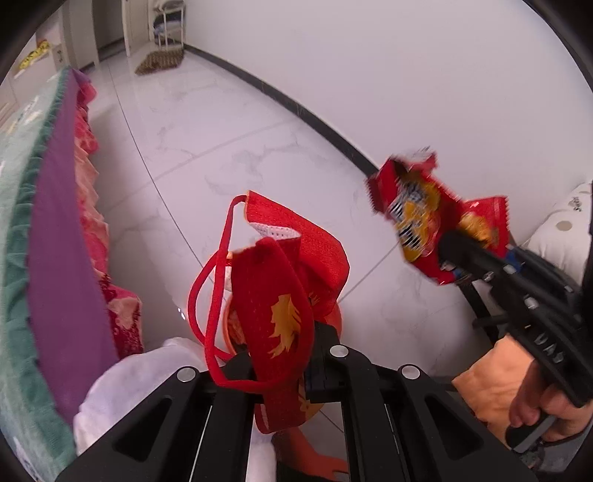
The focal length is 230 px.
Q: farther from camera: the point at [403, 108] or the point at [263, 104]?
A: point at [263, 104]
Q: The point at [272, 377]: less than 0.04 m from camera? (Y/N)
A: N.
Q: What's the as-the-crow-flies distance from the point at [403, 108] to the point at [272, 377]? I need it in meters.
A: 0.915
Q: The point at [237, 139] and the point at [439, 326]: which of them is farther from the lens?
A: point at [237, 139]
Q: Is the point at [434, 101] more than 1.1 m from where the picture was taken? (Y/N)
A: N.
